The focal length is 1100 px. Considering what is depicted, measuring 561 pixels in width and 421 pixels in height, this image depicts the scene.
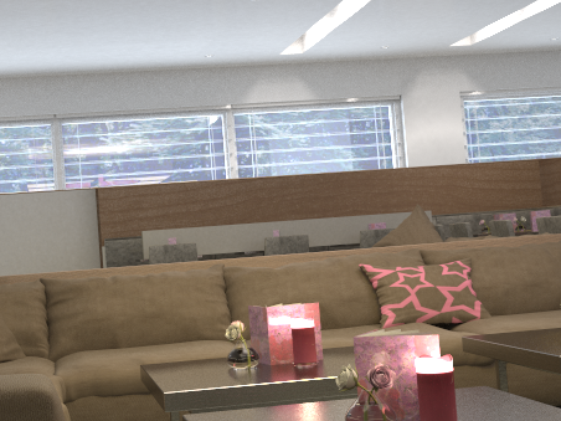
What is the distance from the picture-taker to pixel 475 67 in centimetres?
1159

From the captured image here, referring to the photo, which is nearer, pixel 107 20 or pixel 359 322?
pixel 359 322

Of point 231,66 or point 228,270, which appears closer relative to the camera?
point 228,270

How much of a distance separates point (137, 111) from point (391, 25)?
2801 millimetres

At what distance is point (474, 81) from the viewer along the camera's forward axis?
11.6 m

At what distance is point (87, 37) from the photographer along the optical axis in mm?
8905

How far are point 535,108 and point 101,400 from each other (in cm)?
920

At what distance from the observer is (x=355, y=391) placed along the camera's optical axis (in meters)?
2.71

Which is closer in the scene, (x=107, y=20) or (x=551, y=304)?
(x=551, y=304)

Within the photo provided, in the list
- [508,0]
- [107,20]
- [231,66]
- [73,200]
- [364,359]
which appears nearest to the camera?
[364,359]

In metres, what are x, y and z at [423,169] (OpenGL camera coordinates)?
(0.59, 0.17, -4.61)

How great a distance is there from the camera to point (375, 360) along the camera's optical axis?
78.8 inches

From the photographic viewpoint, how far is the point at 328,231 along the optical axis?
14.8 feet

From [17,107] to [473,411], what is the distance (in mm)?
9089

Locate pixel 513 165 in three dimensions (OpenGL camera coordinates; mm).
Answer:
(974, 189, -4693)

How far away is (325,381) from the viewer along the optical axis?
2.69 meters

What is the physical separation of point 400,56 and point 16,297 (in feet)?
25.9

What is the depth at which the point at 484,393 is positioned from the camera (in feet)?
7.54

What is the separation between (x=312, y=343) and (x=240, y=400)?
1.22 feet

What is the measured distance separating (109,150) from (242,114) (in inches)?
55.5

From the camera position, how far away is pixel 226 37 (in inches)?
372

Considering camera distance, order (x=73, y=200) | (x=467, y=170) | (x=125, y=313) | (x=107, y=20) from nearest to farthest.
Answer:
(x=125, y=313)
(x=73, y=200)
(x=467, y=170)
(x=107, y=20)

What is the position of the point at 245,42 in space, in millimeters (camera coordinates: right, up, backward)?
(-317, 1495, -9756)
